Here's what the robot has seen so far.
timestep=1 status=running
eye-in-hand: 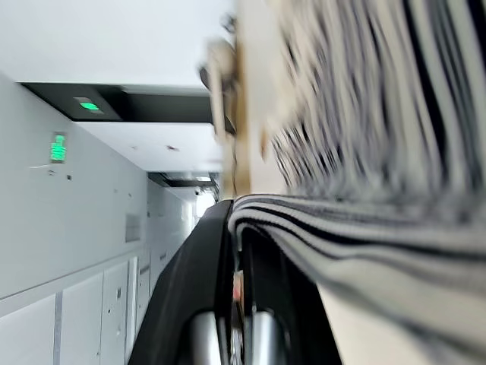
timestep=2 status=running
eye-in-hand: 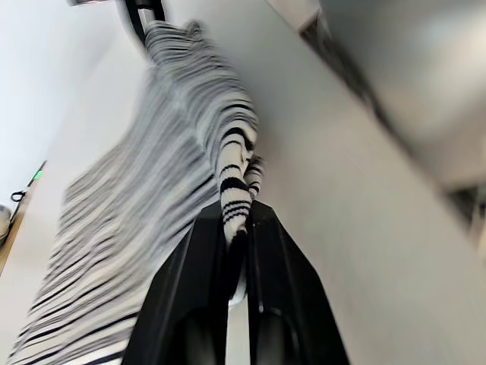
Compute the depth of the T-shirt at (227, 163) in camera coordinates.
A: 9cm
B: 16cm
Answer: A
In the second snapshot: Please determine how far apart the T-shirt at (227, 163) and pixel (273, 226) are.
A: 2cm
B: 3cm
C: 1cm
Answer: B
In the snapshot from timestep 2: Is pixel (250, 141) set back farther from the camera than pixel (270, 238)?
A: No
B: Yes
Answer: B
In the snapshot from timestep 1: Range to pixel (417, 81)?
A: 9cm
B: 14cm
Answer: A
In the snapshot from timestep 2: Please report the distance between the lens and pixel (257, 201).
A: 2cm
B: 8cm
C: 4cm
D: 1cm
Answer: B
